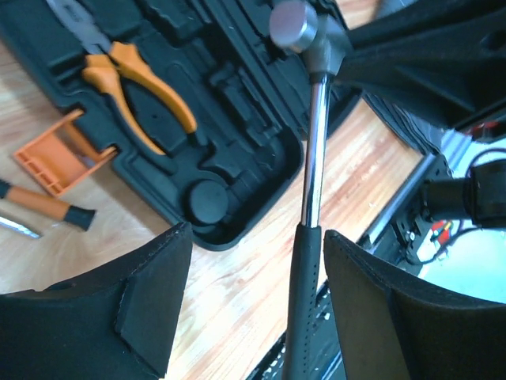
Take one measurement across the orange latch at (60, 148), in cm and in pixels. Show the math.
Real span ≈ 3.6 cm
Edge pixels: (47, 130), (83, 179)
Span in pixels = √((83 - 47)² + (179 - 130)²) = 61 px
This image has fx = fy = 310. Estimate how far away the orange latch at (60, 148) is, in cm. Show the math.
Depth = focal length × real span / span in pixels = 310 × 3.6 / 61 = 18.3 cm
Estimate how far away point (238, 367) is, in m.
0.268
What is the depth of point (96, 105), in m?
0.189
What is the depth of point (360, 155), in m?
0.397
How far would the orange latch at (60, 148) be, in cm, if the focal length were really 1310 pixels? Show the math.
Depth = focal length × real span / span in pixels = 1310 × 3.6 / 61 = 77.3 cm
